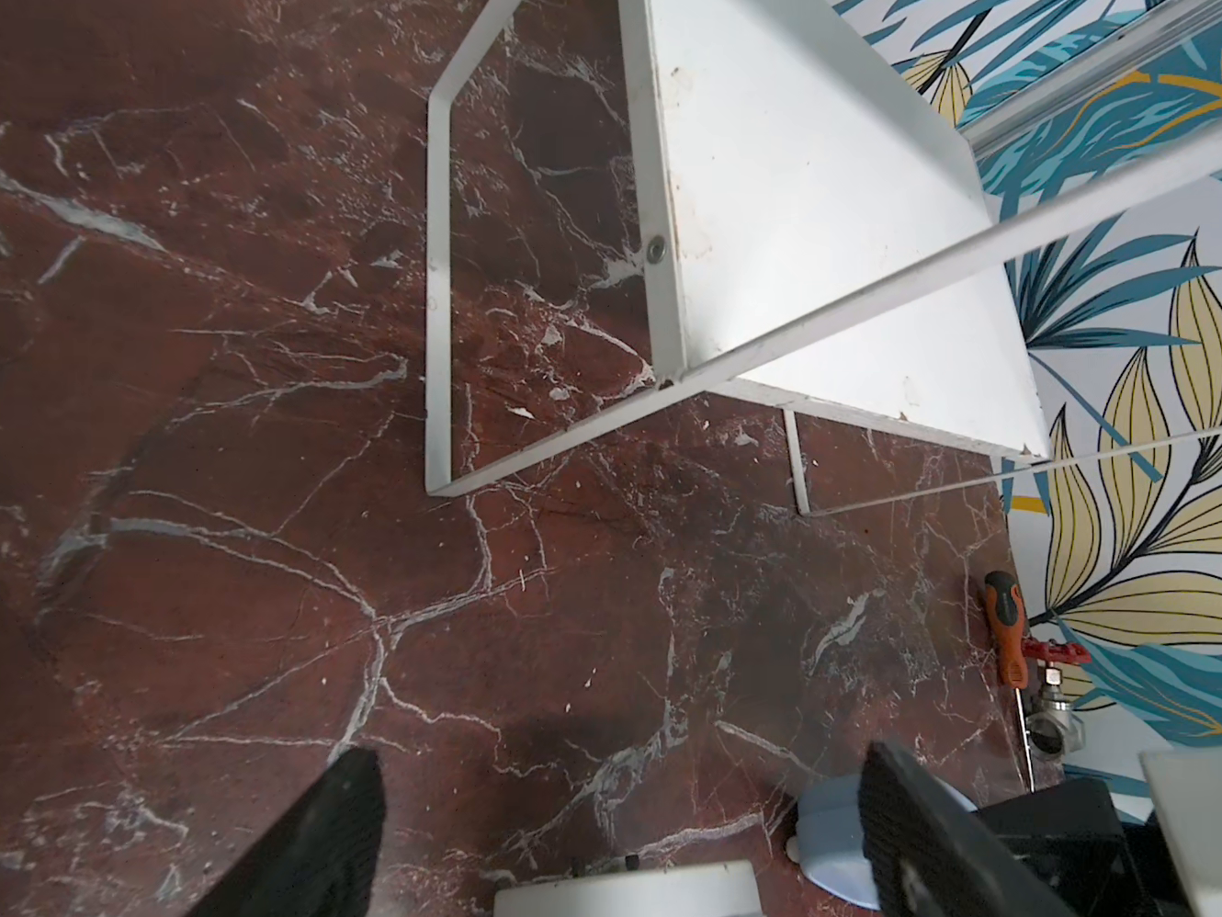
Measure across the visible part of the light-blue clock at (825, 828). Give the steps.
Real span ≈ 6.3 cm
Edge pixels: (818, 781), (835, 895)
Apparent span = √((835 − 818)² + (895 − 781)²) = 115 px
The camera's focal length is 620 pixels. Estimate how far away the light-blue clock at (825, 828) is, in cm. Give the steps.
Distance from the camera = focal length × real span ÷ apparent span = 620 × 6.3 ÷ 115 = 34.0 cm
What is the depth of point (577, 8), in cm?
43.8
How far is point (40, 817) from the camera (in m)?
0.179
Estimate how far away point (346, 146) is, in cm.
29.5
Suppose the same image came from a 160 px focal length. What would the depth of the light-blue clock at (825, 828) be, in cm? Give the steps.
Distance from the camera = focal length × real span ÷ apparent span = 160 × 6.3 ÷ 115 = 8.8 cm
